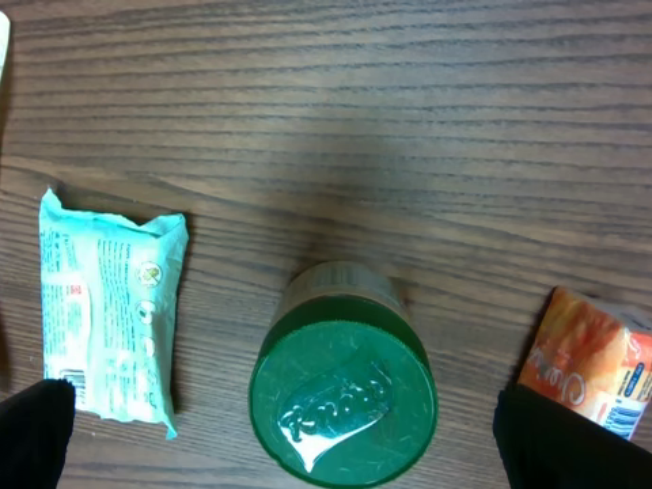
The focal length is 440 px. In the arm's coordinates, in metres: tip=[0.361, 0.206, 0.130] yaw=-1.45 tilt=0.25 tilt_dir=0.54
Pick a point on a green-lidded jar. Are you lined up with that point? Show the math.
Green-lidded jar: pixel (342, 400)
Spot straight below the gripper: (305, 305)
Gap right in the picture ≈ 0.015 m
Gap up in the picture ≈ -0.029 m
Picture right, in the arm's axes = (cos(yaw), sin(yaw)) = (cos(-1.45), sin(-1.45)) = (0.121, -0.993)
Picture up, in the arm's axes = (-sin(yaw), cos(yaw)) = (0.993, 0.121)
Move = gap right * picture right + gap up * picture up = 0.015 * (0.121, -0.993) + (-0.029) * (0.993, 0.121) = (-0.027, -0.018) m
Target = tip + move = (0.361, 0.206) + (-0.027, -0.018) = (0.334, 0.188) m
Length of the move = sqrt((-0.027)^2 + (-0.018)^2) = 0.032 m
Lined up (within 0.02 m)? 0.032 >= 0.02, so no
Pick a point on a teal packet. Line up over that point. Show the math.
Teal packet: pixel (110, 260)
Spot straight below the gripper: (305, 305)
Gap right in the picture ≈ -0.098 m
Gap up in the picture ≈ 0.001 m
Picture right, in the arm's axes = (cos(yaw), sin(yaw)) = (cos(-1.45), sin(-1.45)) = (0.121, -0.993)
Picture up, in the arm's axes = (-sin(yaw), cos(yaw)) = (0.993, 0.121)
Move = gap right * picture right + gap up * picture up = -0.098 * (0.121, -0.993) + 0.001 * (0.993, 0.121) = (-0.011, 0.097) m
Target = tip + move = (0.361, 0.206) + (-0.011, 0.097) = (0.350, 0.303) m
Length of the move = sqrt((-0.011)^2 + 0.097^2) = 0.098 m
Already lined up (within 0.02 m)? 0.098 >= 0.02, so no
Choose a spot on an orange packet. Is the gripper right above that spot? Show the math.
Orange packet: pixel (599, 355)
Spot straight below the gripper: (305, 305)
Gap right in the picture ≈ 0.115 m
Gap up in the picture ≈ -0.024 m
Picture right, in the arm's axes = (cos(yaw), sin(yaw)) = (cos(-1.45), sin(-1.45)) = (0.121, -0.993)
Picture up, in the arm's axes = (-sin(yaw), cos(yaw)) = (0.993, 0.121)
Move = gap right * picture right + gap up * picture up = 0.115 * (0.121, -0.993) + (-0.024) * (0.993, 0.121) = (-0.010, -0.117) m
Target = tip + move = (0.361, 0.206) + (-0.010, -0.117) = (0.351, 0.089) m
Length of the move = sqrt((-0.010)^2 + (-0.117)^2) = 0.117 m
Lined up (within 0.02 m)? 0.117 >= 0.02, so no
